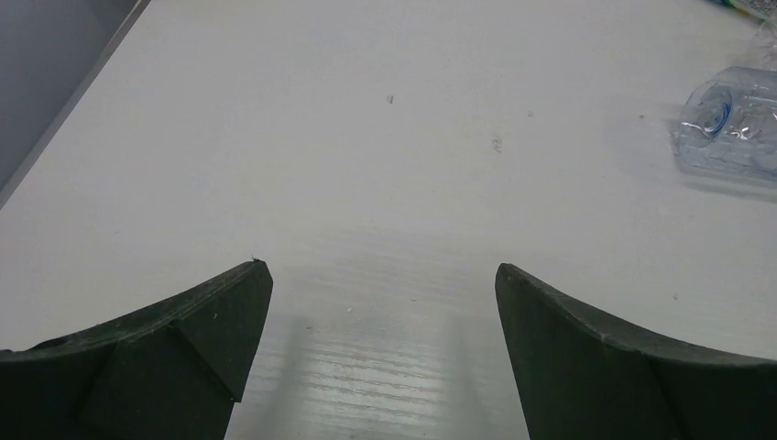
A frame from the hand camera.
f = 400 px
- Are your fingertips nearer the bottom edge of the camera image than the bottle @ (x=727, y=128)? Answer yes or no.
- Yes.
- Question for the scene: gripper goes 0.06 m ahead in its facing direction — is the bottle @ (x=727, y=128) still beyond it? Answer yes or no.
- Yes.
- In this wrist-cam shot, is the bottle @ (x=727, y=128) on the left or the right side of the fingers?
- Right.
